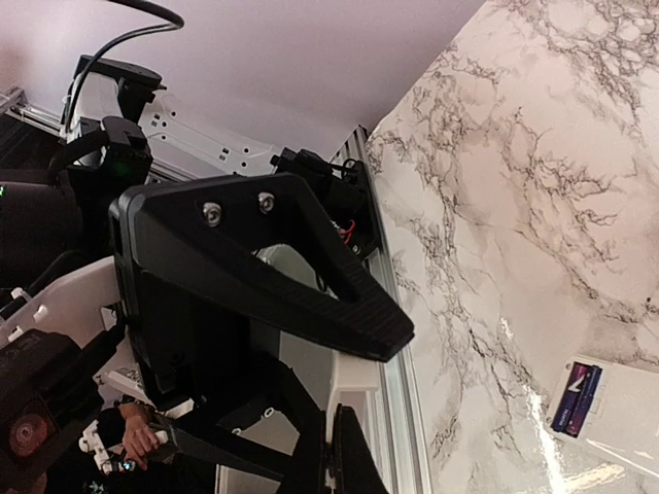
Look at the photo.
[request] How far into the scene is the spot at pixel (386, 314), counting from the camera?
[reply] 0.092 meters
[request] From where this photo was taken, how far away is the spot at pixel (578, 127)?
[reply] 0.239 meters
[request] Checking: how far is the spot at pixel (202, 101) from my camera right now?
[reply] 0.613 meters
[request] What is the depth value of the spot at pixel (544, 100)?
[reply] 0.281 meters
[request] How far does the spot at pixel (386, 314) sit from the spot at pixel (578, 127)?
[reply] 0.278 meters
